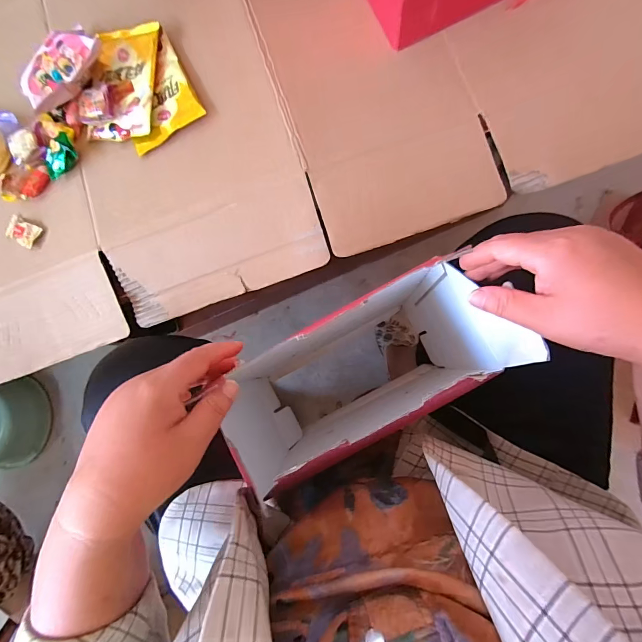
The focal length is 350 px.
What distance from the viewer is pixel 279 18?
462 mm

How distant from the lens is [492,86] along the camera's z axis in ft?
1.416

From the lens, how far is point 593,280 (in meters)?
0.222

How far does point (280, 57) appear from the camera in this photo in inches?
17.83

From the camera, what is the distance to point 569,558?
0.206 metres

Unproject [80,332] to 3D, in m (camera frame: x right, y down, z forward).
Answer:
(-0.321, 0.015, 0.468)

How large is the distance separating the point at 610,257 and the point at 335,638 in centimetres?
27.9

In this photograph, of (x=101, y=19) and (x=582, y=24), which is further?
(x=101, y=19)

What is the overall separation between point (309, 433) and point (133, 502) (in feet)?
1.172

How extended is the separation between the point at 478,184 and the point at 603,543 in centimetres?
36.7

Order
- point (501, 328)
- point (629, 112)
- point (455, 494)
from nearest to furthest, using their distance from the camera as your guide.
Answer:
point (455, 494) → point (501, 328) → point (629, 112)

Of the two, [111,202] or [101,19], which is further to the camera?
[101,19]

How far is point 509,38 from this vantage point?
1.426 feet

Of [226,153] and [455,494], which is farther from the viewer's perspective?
[226,153]

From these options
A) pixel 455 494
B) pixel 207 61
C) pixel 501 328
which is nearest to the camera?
pixel 455 494

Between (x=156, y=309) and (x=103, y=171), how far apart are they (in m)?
0.197

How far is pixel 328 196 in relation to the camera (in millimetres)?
432

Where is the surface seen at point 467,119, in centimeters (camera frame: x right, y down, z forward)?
(17.8, -24.6, 42.7)

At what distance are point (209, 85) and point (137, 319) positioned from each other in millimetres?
322

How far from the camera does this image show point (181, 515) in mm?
369

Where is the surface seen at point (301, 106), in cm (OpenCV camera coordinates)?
(-2.4, -27.0, 43.9)

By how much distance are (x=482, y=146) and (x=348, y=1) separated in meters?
0.263

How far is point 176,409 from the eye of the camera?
0.247 metres
